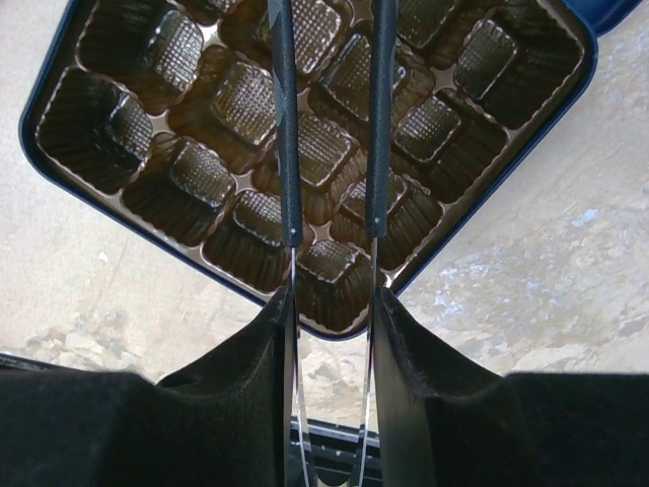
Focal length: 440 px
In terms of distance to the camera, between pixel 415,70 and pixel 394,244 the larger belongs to pixel 394,244.
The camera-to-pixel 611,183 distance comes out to 10 in.
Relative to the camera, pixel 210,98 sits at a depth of 9 in.
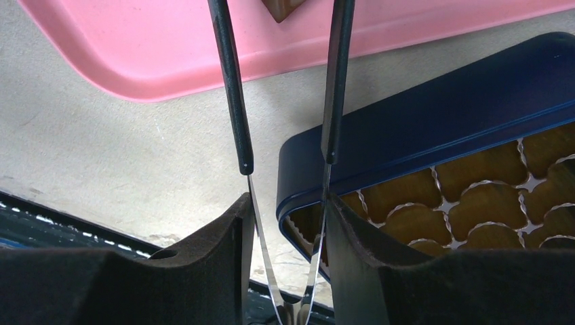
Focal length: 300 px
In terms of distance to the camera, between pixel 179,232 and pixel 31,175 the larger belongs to pixel 179,232.
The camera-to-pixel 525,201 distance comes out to 7 in.
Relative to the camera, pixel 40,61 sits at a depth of 6 in.
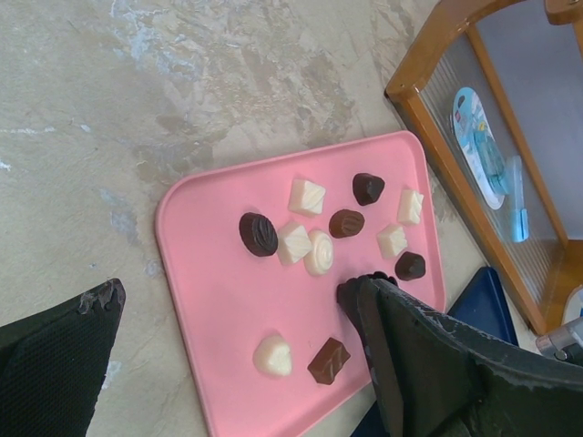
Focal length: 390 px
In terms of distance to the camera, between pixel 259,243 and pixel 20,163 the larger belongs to pixel 259,243.
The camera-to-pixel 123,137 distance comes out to 9 in.
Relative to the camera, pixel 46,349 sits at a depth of 4 in.
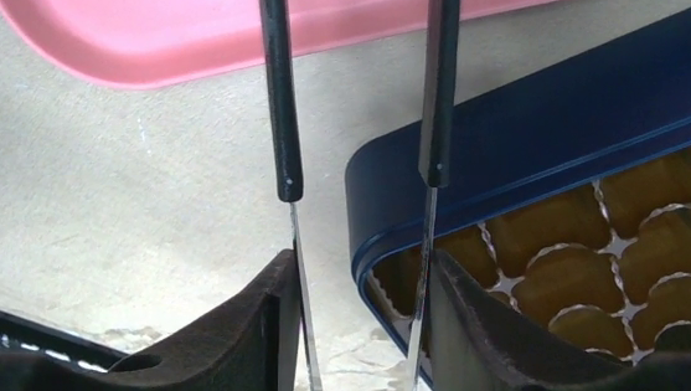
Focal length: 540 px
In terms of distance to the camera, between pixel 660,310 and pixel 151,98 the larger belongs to pixel 660,310.
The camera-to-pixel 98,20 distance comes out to 7 in.
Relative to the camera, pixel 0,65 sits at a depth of 8 in.
